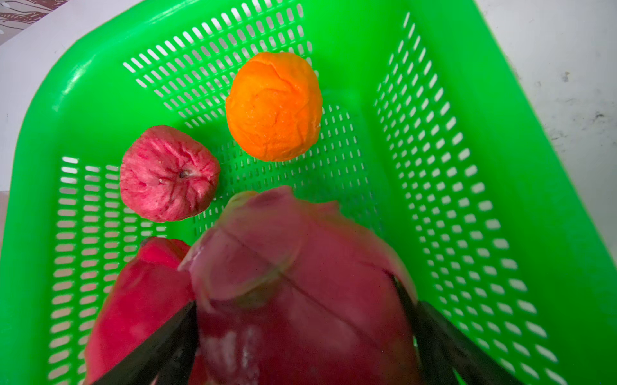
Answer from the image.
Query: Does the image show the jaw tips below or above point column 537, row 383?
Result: Above
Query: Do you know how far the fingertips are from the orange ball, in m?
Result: Roughly 0.109 m
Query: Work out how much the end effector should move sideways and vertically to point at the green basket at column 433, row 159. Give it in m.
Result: Right 0.069 m, then up 0.049 m
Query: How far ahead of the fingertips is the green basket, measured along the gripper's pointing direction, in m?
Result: Roughly 0.051 m
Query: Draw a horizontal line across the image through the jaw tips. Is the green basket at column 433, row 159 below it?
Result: No
